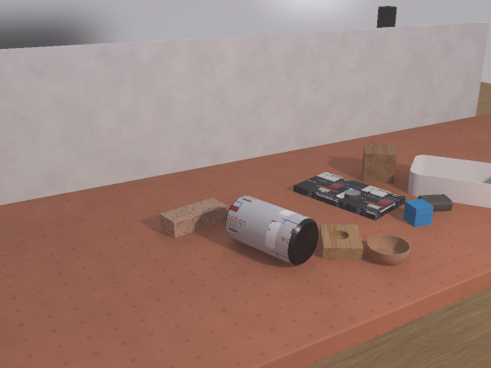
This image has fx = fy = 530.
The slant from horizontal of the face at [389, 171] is 90 degrees.
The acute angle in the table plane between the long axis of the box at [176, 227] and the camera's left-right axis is 38 degrees.
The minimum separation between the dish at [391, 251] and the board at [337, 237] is 6 mm.
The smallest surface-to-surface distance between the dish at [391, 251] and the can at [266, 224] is 68 mm.
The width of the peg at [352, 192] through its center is 27 mm.
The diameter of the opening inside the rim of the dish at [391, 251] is 56 mm.
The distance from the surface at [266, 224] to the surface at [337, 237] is 123 mm.
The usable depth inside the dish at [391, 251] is 18 mm.
